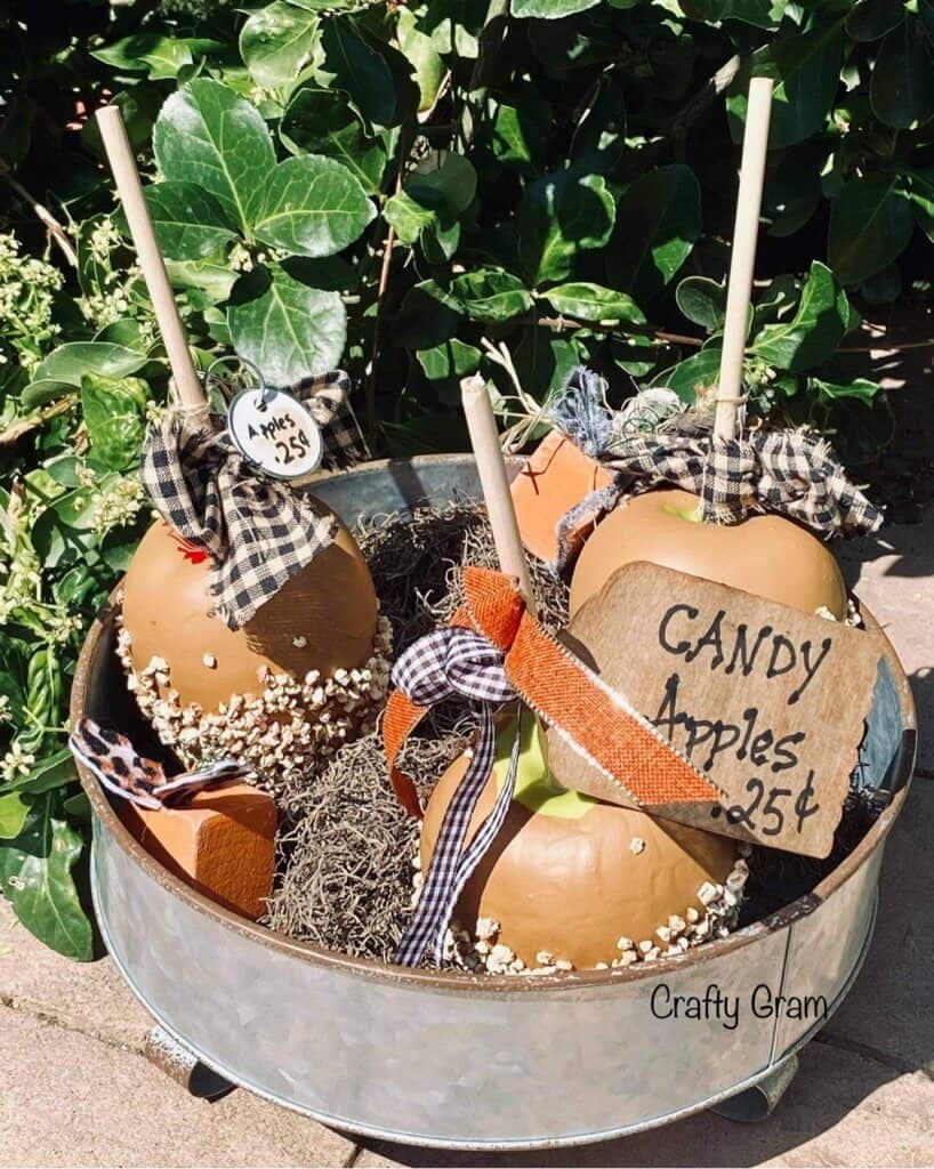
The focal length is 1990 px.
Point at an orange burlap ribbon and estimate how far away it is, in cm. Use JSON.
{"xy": [555, 702], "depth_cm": 64.8}
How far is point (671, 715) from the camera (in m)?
0.655
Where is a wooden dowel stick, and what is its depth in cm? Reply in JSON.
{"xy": [741, 259], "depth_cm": 71.2}
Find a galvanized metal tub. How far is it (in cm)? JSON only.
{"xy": [451, 1017], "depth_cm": 64.7}
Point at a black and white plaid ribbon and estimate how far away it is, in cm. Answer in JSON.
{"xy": [449, 859], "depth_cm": 67.3}
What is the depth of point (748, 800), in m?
0.653
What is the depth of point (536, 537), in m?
0.839
